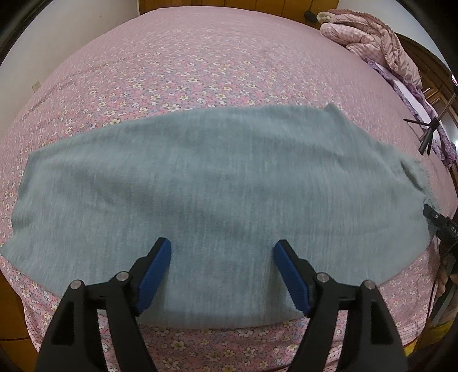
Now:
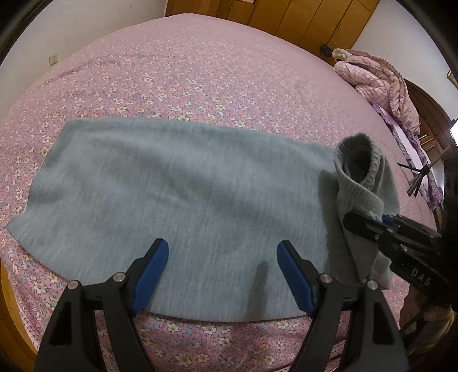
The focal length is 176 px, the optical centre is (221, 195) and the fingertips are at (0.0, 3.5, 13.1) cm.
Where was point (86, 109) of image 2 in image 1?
[45, 138]
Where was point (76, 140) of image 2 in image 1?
[37, 169]
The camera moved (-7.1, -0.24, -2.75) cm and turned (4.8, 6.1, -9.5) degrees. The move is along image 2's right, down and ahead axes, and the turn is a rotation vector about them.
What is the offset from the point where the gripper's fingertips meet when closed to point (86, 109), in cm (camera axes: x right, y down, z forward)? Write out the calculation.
Same point in image 1: (45, 138)
Lens distortion: too large to triangulate
Depth by eye ≈ 14.1 cm
Right of the camera ≈ -15.8 cm
Down from the camera ≈ -10.0 cm
Offset = (right, down, depth) - fingertips = (-15.8, -10.0, 14.1) - (0.0, 3.5, 13.1) = (-15.8, -13.5, 1.0) cm
Between the fingers? no
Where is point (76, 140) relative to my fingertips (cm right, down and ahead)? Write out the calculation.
Same point in image 1: (37, 169)
Lens distortion: too large to triangulate
Depth by eye ≈ 12.0 cm
Right of the camera ≈ -14.0 cm
Down from the camera ≈ -5.3 cm
Offset = (right, down, depth) - fingertips = (-14.0, -5.3, 12.0) - (0.0, 3.5, 13.1) = (-14.0, -8.8, -1.1) cm
Between the fingers? no
